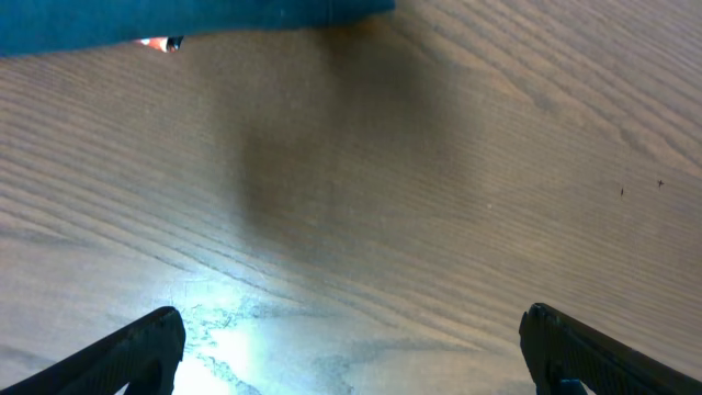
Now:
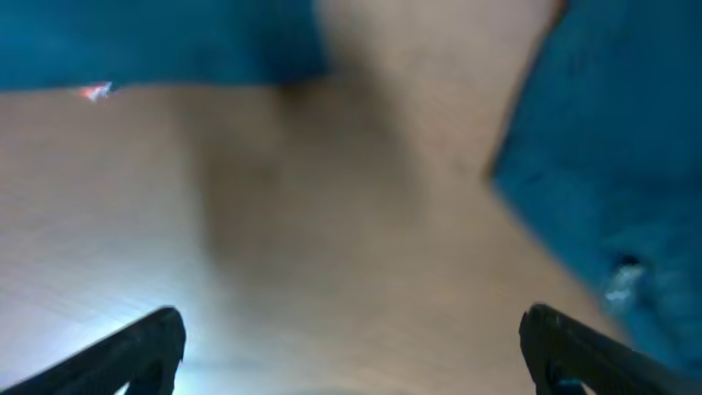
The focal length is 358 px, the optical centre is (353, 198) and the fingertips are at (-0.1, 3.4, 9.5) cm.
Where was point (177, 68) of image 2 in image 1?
[230, 14]
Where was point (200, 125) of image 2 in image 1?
[255, 74]
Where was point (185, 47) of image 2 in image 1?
out of view
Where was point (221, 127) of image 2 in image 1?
[276, 76]
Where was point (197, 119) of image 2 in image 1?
[253, 67]
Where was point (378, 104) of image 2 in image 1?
[441, 40]
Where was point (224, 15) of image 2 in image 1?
out of view
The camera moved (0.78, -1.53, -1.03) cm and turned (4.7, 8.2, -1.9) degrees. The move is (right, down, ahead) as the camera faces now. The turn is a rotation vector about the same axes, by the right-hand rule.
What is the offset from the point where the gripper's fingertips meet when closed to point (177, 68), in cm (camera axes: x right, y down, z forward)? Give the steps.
Match in image 1: (230, 14)
Lens distortion: small
Without the rotation = (230, 14) rotated by (-4.7, -8.2, 1.9) degrees = (182, 35)
Parallax in y = 35 - 68 = -33 px
Pixels from centre = 35 - 198 = -163 px
Depth = (focal length × move down - pixels from centre × move ahead) / parallax = (358 × (-1.53) - (-163) × (-1.03)) / (-33) = (-547.74 - 167.89) / (-33) = -715.63 / (-33) = 21.7 cm
Right of the camera = (x - centre x) × depth / focal length = (177 - 353) × 21.7 / 358 = -10.7 cm
Down from the camera = (y - centre y) × depth / focal length = (68 - 198) × 21.7 / 358 = -7.9 cm
Offset = (right, down, depth) - fingertips = (-10.7, -7.9, 21.7) - (-0.1, 3.4, 9.5) = (-10.6, -11.3, 12.2) cm
Between the fingers? no
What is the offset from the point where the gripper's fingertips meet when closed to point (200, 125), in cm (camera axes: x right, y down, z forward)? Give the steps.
Match in image 1: (255, 74)
Lens distortion: small
Without the rotation = (255, 74) rotated by (-4.7, -8.2, 1.9) degrees = (205, 97)
Parallax in y = 97 - 125 = -28 px
Pixels from centre = 97 - 198 = -101 px
Depth = (focal length × move down - pixels from centre × move ahead) / parallax = (358 × (-1.53) - (-101) × (-1.03)) / (-28) = (-547.74 - 104.03) / (-28) = -651.77 / (-28) = 23.3 cm
Right of the camera ≈ -10.1 cm
Down from the camera ≈ -4.8 cm
Offset = (right, down, depth) - fingertips = (-10.1, -4.8, 23.3) - (-0.1, 3.4, 9.5) = (-10.0, -8.2, 13.8) cm
Between the fingers? no
